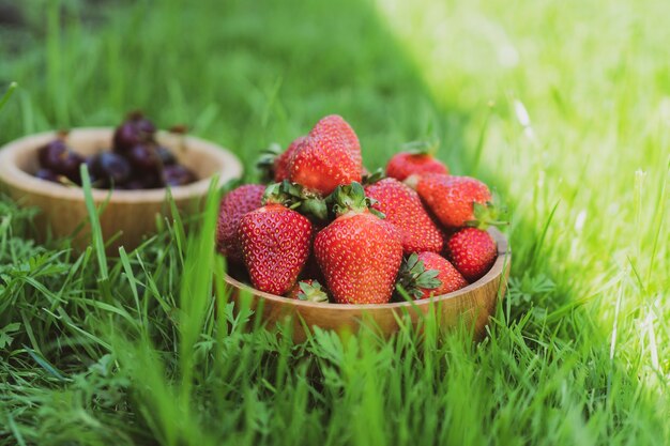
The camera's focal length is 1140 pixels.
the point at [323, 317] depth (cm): 54
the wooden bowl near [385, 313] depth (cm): 54
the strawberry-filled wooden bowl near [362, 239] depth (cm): 55
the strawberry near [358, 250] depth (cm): 55
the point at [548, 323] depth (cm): 61
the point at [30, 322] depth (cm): 60
